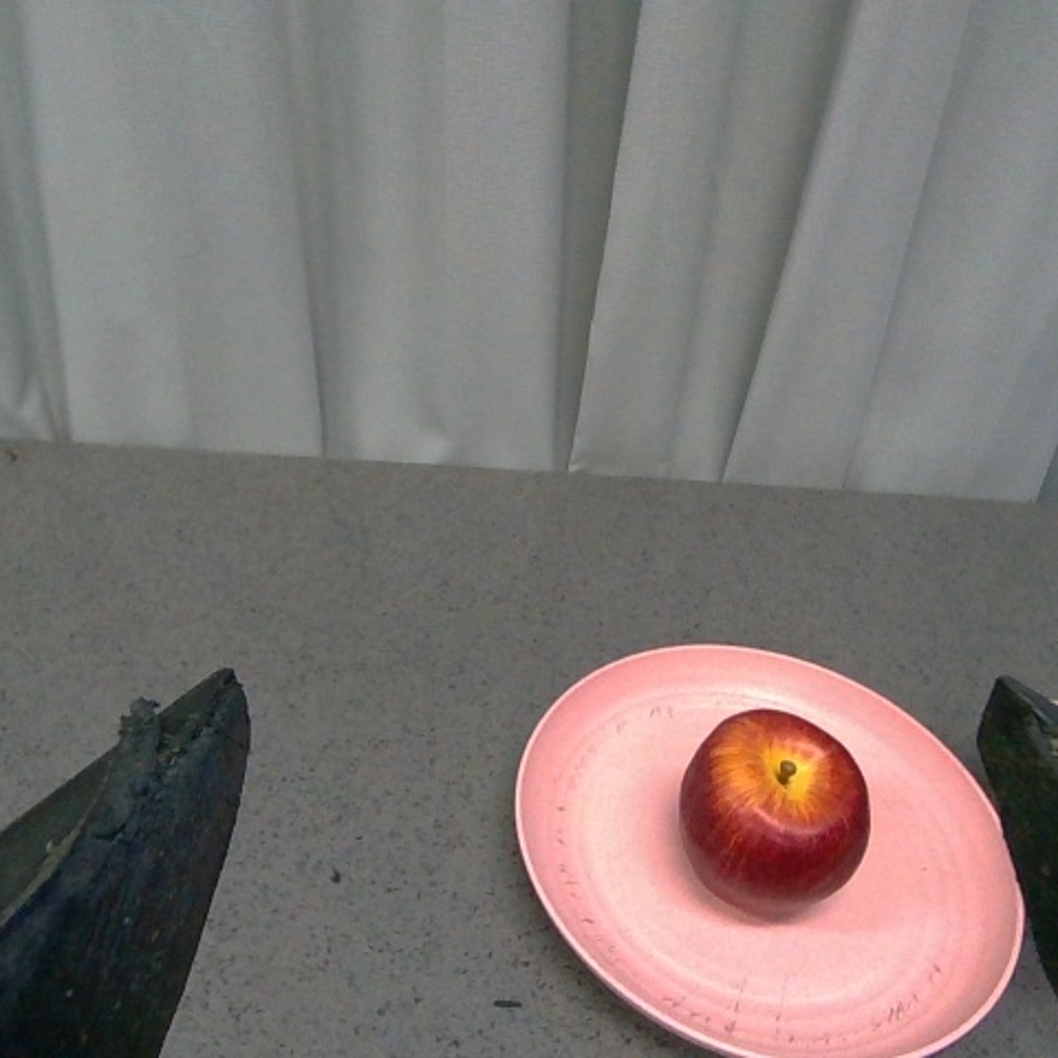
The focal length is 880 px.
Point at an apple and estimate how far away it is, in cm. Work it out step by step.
Pixel: (774, 794)
Opposite edges: (729, 903), (817, 727)
Size in pixels = √((817 − 729)² + (903 − 727)²) = 197 px
Physical size ≈ 8.1 cm
Distance from the camera = focal length × physical size / size in pixels = 880 × 8.1 / 197 = 36.2 cm
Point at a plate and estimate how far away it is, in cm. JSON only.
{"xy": [895, 964], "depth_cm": 36.7}
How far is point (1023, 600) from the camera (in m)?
0.61
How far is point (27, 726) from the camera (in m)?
0.46
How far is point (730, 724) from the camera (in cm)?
38.1
